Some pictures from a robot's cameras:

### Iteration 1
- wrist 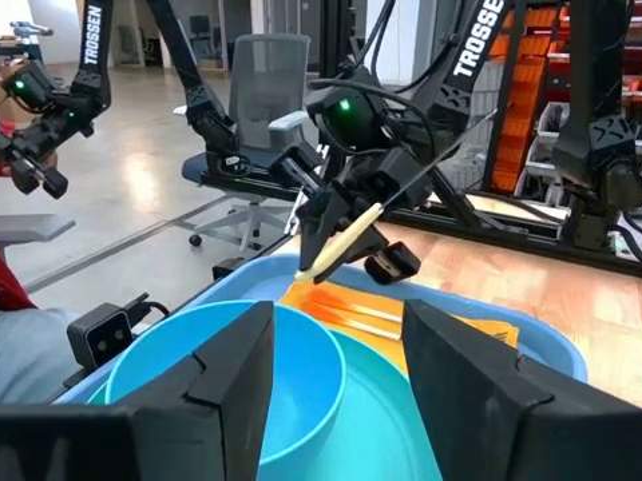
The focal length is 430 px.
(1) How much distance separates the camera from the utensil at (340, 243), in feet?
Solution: 1.4 feet.
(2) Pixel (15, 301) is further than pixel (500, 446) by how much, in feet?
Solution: 2.3 feet.
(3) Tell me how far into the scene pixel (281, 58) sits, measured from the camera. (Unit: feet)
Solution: 6.9 feet.
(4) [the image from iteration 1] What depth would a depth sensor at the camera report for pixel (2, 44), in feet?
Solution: 16.8 feet.

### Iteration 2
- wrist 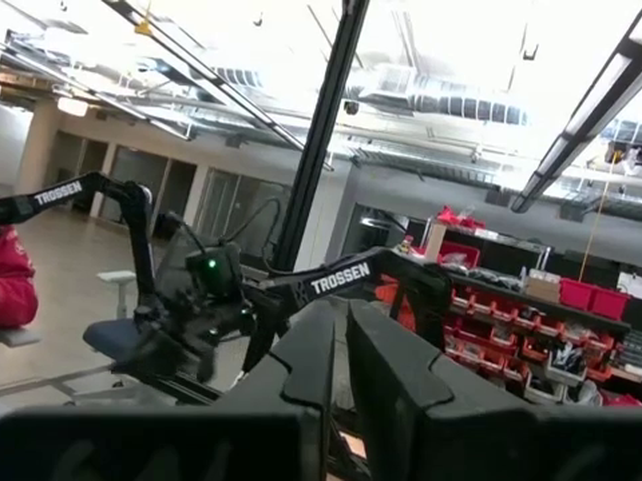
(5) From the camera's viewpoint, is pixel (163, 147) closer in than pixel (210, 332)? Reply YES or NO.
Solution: NO.
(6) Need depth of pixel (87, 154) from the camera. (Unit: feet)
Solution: 16.8 feet.
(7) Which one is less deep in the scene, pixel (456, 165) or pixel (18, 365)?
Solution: Pixel (18, 365).
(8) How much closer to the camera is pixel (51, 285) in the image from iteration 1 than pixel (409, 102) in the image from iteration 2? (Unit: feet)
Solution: 6.1 feet.
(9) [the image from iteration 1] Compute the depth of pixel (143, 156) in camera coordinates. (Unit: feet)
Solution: 12.8 feet.
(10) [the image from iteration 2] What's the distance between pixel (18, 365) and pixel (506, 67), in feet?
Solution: 13.0 feet.
